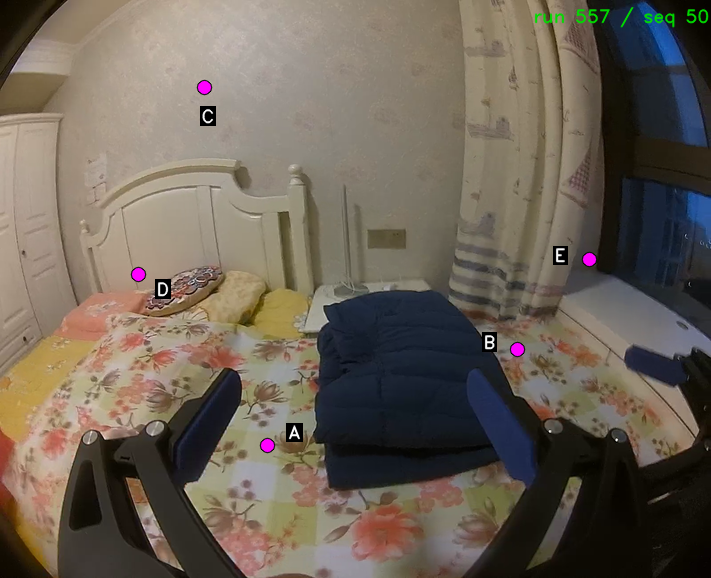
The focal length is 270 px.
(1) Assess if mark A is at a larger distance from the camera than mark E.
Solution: no
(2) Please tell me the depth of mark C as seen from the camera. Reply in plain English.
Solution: Around 93.1 cm.
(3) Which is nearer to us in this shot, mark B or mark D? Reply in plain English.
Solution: Mark B is closer to the camera.
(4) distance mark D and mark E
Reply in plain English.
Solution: Around 220.7 cm.
